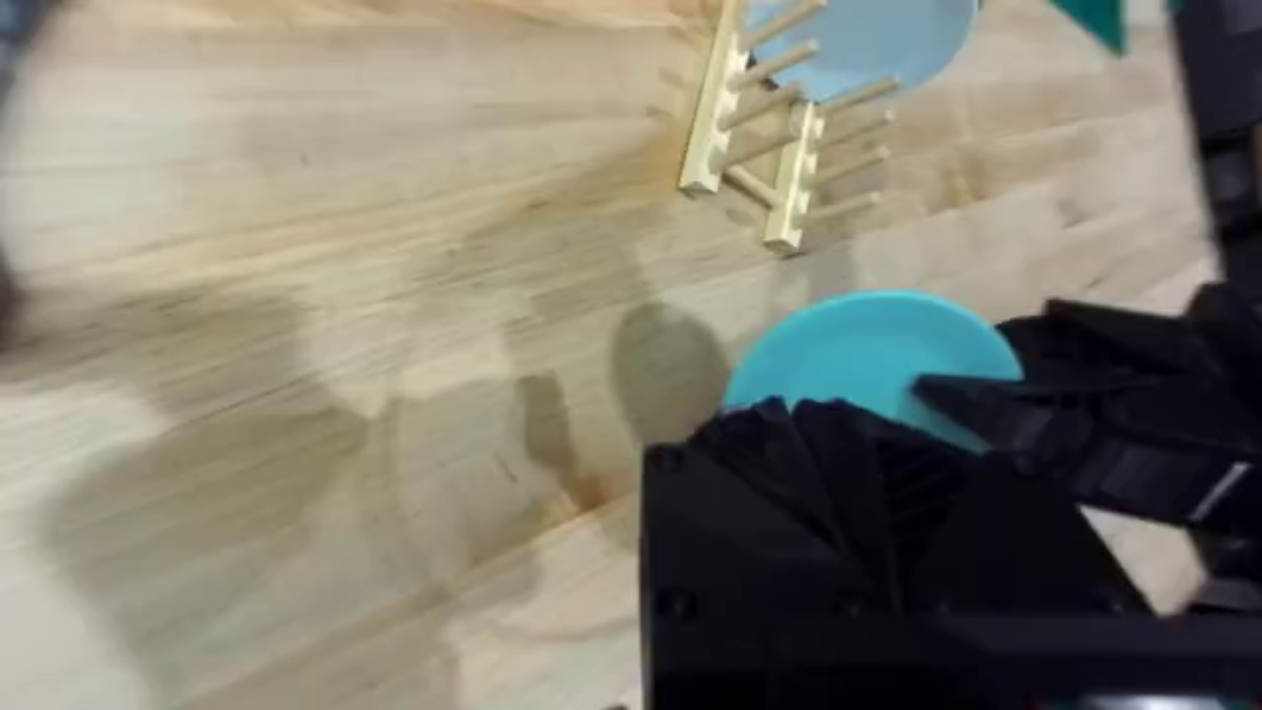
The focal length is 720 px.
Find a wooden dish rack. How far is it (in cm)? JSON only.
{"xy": [793, 186], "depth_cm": 41.7}
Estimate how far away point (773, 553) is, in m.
0.138
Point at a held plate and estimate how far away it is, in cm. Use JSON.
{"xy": [866, 355], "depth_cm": 27.5}
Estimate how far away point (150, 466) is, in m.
0.246
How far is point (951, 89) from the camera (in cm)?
55.1
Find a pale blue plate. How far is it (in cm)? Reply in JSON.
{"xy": [880, 40], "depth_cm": 38.5}
